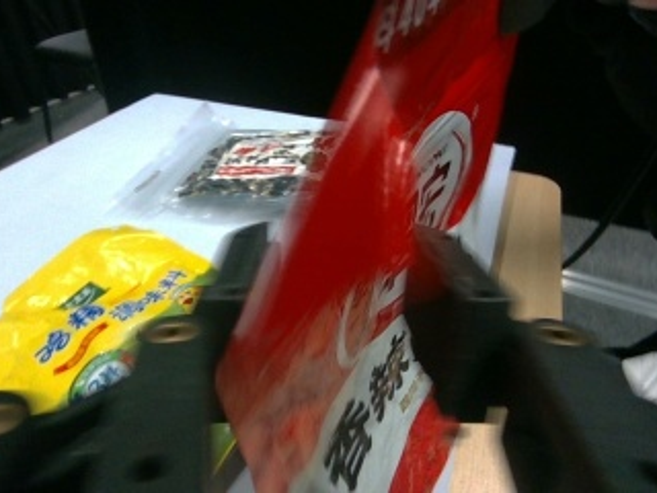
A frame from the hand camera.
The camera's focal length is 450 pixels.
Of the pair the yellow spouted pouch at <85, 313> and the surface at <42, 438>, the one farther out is the yellow spouted pouch at <85, 313>.
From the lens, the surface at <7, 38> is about 177.6cm away.
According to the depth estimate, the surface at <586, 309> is 118.2cm from the camera.
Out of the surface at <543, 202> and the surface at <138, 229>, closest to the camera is the surface at <138, 229>.
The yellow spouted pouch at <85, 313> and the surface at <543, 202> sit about 42.6cm from each other.
